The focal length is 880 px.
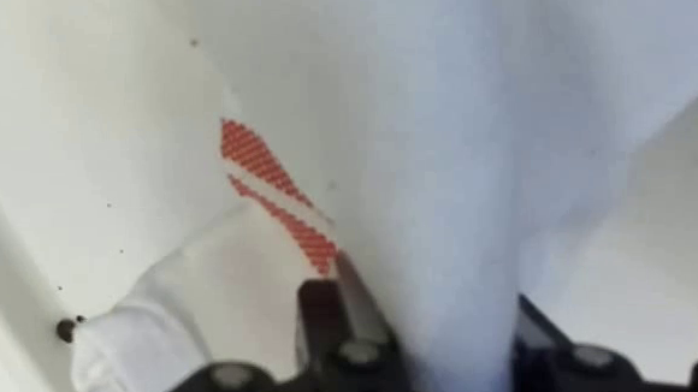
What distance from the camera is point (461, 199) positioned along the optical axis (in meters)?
0.135

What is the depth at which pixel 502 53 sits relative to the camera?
0.467 feet

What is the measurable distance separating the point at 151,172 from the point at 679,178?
0.615 feet

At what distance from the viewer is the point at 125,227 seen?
333 mm

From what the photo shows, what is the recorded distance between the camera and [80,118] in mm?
310

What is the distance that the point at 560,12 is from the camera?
5.71 inches

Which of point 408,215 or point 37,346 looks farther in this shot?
point 37,346

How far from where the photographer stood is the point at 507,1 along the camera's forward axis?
0.141 m

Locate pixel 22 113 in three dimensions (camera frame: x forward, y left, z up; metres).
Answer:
(0.309, 0.118, 0.030)

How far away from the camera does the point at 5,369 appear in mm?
379

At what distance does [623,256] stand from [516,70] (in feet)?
0.700

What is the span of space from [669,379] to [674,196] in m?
0.085

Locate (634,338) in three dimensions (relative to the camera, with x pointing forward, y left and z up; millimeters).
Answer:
(358, -110, -56)

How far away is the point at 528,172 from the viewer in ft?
0.494

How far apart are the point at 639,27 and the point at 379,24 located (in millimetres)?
44

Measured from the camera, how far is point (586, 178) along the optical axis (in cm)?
15.3

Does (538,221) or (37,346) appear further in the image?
(37,346)

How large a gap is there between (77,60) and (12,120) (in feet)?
0.118

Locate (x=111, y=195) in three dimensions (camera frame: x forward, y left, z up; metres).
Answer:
(0.326, 0.090, 0.000)

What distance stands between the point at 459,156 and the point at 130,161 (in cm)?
20.8
